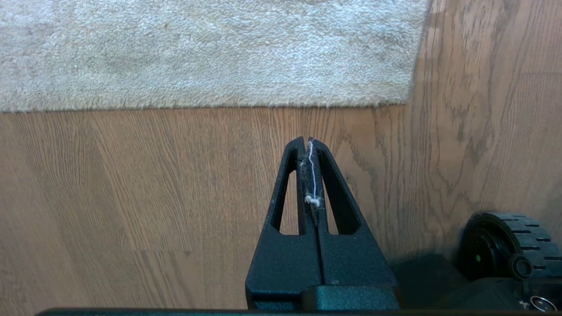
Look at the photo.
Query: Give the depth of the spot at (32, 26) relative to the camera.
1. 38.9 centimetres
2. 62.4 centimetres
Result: 1
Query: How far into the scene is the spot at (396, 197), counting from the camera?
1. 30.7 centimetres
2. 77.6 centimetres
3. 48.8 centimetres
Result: 3
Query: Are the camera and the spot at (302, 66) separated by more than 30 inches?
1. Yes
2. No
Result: 2
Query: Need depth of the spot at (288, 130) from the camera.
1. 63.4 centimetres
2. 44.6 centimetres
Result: 2
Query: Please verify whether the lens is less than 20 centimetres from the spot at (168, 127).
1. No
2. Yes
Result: 1
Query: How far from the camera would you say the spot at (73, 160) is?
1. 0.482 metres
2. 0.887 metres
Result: 1
